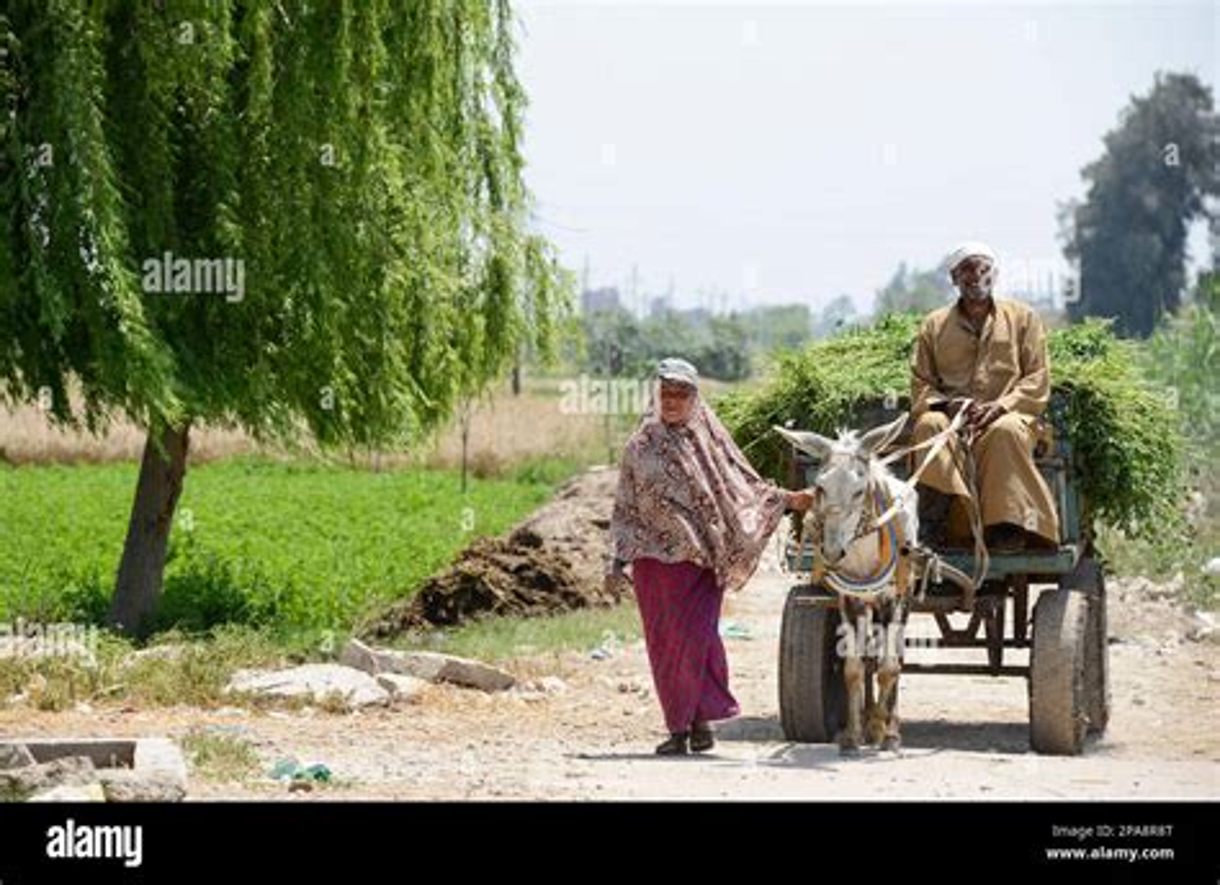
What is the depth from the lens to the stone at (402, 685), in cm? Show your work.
Edge pixels: (375, 679), (427, 688)
Real size across the line of sight ≈ 32.0 cm
Size in pixels = √((427 − 375)² + (688 − 679)²) = 53 px
Focal length ≈ 2250 px
Distance from the camera = focal length × real size ÷ size in pixels = 2250 × 32.0 ÷ 53 = 1358.5 cm
